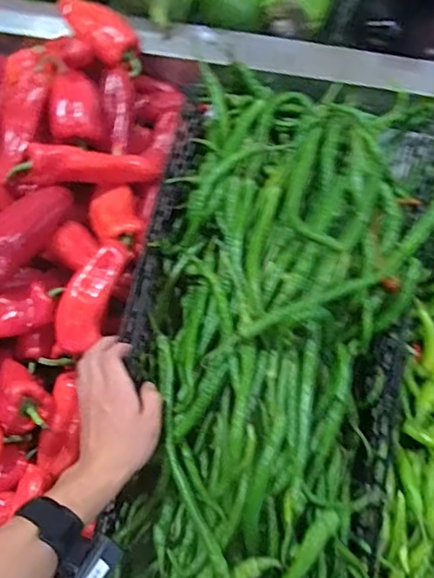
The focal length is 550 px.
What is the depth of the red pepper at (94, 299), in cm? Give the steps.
Edges: (110, 241), (68, 355)
Physical size ≈ 13.9 cm
Size in pixels = √((110 − 68)² + (355 − 241)²) = 121 px
Depth = focal length × physical size / size in pixels = 550 × 13.9 / 121 = 63.2 cm
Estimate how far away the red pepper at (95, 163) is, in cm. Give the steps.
Edges: (13, 169), (161, 169)
Physical size ≈ 17.4 cm
Size in pixels = 161 − 13 = 148 px
Depth = focal length × physical size / size in pixels = 550 × 17.4 / 148 = 64.7 cm
